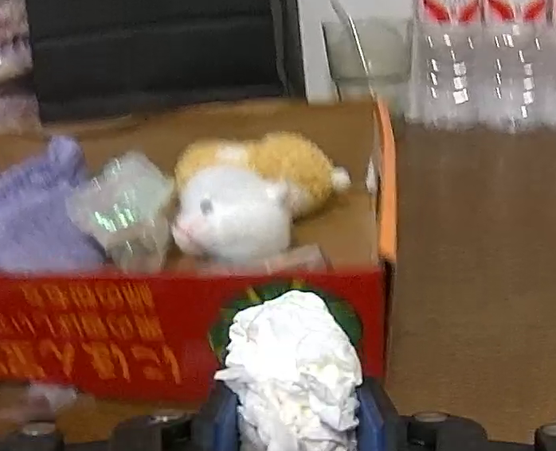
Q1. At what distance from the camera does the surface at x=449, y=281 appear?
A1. 31.9 cm, roughly.

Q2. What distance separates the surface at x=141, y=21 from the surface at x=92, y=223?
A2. roughly 25.8 cm

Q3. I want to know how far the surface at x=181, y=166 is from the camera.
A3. Roughly 37.0 cm.

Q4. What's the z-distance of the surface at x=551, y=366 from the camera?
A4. About 24.5 cm.

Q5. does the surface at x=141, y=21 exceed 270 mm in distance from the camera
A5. yep

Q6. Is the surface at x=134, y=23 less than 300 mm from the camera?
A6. nope

